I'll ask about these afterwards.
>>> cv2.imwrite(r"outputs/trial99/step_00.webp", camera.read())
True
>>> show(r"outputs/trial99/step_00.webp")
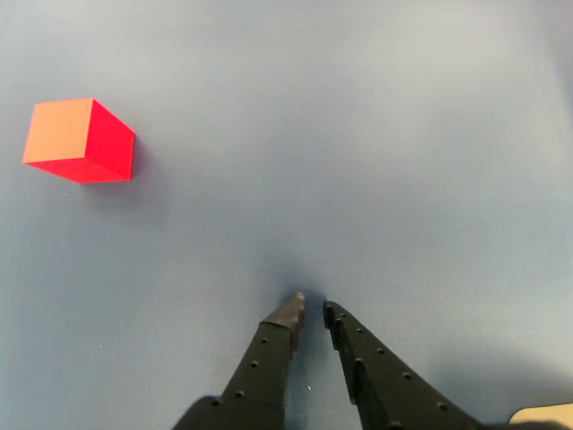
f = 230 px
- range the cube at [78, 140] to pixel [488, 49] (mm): 253
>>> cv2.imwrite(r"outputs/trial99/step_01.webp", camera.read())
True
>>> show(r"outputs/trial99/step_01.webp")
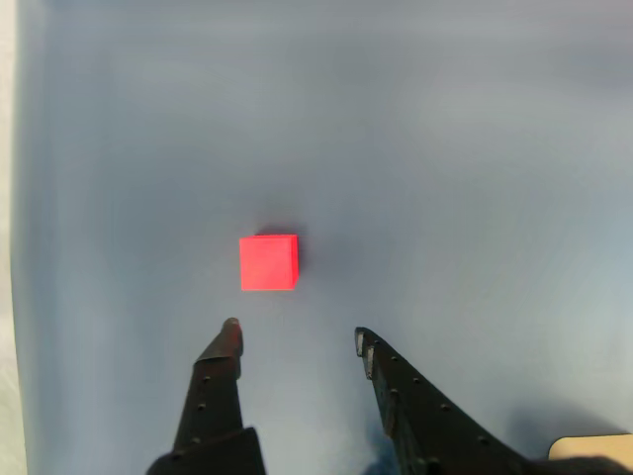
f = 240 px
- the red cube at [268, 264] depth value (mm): 155
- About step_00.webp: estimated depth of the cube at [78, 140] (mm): 110
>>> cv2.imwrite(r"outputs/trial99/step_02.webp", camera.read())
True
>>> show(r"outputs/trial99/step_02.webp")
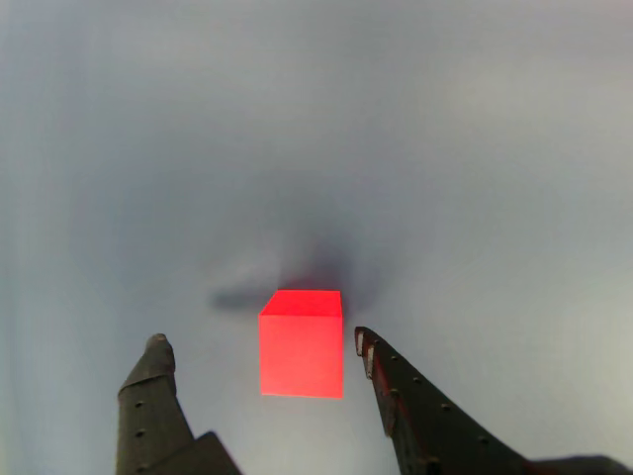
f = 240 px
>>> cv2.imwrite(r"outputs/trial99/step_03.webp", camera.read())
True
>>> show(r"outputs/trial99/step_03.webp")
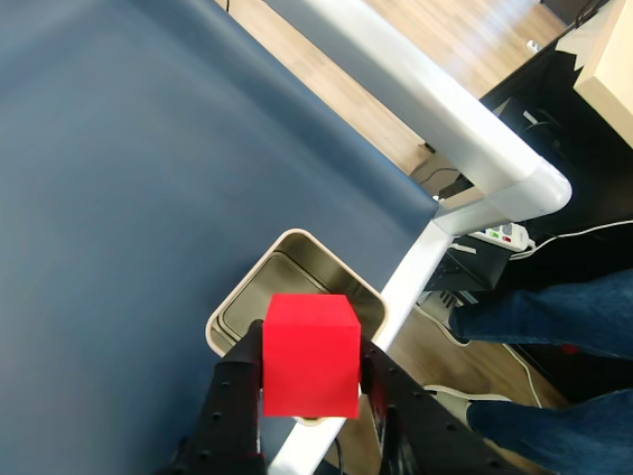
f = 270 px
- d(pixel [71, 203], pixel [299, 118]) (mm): 175
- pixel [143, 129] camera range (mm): 188
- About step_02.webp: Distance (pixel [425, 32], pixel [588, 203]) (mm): 131
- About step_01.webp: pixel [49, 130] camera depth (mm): 188
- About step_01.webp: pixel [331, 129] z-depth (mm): 175
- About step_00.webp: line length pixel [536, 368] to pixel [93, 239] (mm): 260
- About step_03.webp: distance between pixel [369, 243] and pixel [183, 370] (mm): 167
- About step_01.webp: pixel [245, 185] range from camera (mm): 183
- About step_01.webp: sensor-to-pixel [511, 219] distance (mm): 169
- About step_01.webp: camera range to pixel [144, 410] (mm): 202
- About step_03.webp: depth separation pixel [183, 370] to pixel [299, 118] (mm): 41
